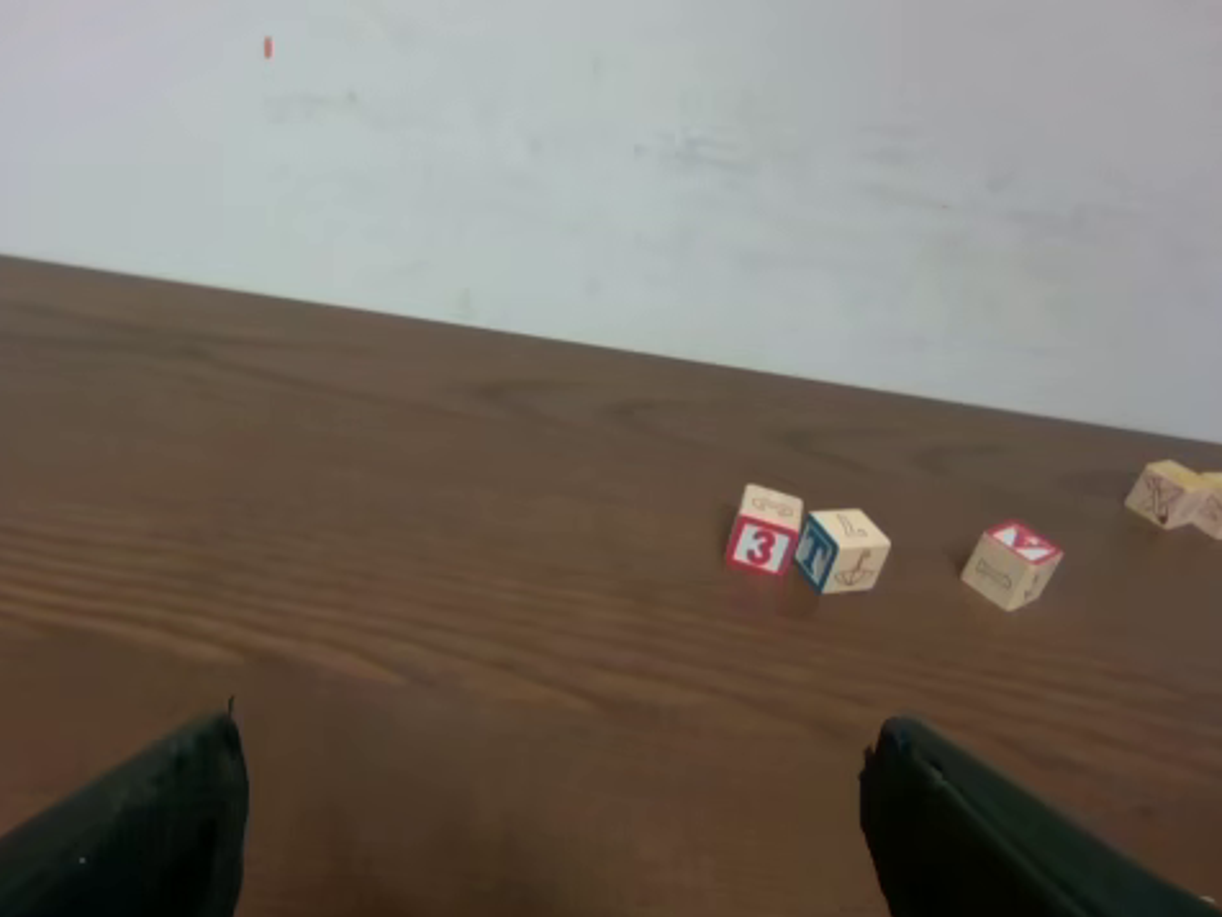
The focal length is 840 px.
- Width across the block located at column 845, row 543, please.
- approximately 4.2 centimeters
